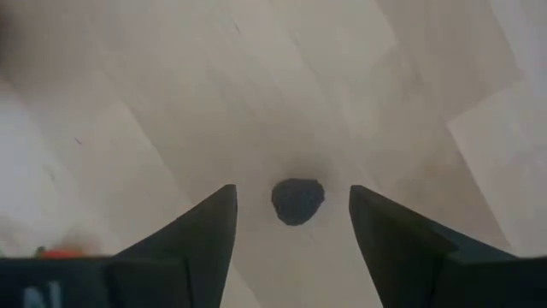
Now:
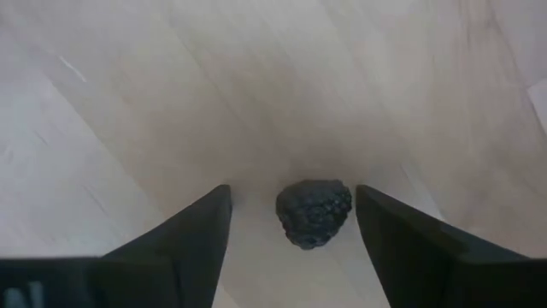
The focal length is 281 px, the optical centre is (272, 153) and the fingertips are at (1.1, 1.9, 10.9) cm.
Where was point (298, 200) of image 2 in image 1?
[286, 193]
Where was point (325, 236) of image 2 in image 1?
[305, 217]
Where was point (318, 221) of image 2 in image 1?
[300, 207]
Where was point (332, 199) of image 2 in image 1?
[310, 193]
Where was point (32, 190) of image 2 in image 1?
[102, 183]
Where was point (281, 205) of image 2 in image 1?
[274, 196]
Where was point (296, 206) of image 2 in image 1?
[285, 197]
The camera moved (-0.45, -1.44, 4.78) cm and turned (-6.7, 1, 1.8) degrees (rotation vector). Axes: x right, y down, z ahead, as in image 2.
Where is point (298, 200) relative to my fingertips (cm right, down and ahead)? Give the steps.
Match in image 1: (286, 193)
Lens distortion: small
Without the rotation = (286, 193) rotated by (6.7, -1, -1.8) degrees = (282, 159)
Parallax in y = 159 - 200 = -41 px
Pixels from centre = 159 - 153 = 6 px
Depth = (focal length · move down - pixels from centre · move ahead) / parallax = (281 · (-1.44) - 6 · 4.78) / (-41) = (-404.64 - 28.68) / (-41) = -433.32 / (-41) = 10.6 cm
Right of the camera = (x - centre x) · depth / focal length = (298 - 272) · 10.6 / 281 = 1.0 cm
Down from the camera = (y - centre y) · depth / focal length = (200 - 153) · 10.6 / 281 = 1.8 cm
Offset = (right, down, depth) - fingertips = (1.0, 1.8, 10.6) - (1.1, 1.9, 10.9) = (-0.1, -0.1, -0.3) cm
Between the fingers? yes
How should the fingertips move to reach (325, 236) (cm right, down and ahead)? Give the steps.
Match in image 1: (305, 217)
Lens distortion: small
Without the rotation = (305, 217) rotated by (6.7, -1, -1.8) degrees = (301, 182)
Parallax in y = 182 - 236 = -54 px
Pixels from centre = 182 - 153 = 29 px
Depth = (focal length · move down - pixels from centre · move ahead) / parallax = (281 · (-1.44) - 29 · 4.78) / (-54) = (-404.64 - 138.62) / (-54) = -543.26 / (-54) = 10.1 cm
Right of the camera = (x - centre x) · depth / focal length = (325 - 272) · 10.1 / 281 = 1.9 cm
Down from the camera = (y - centre y) · depth / focal length = (236 - 153) · 10.1 / 281 = 3.0 cm
Offset = (right, down, depth) - fingertips = (1.9, 3.0, 10.1) - (1.1, 1.9, 10.9) = (0.8, 1.1, -0.8) cm
Between the fingers? yes
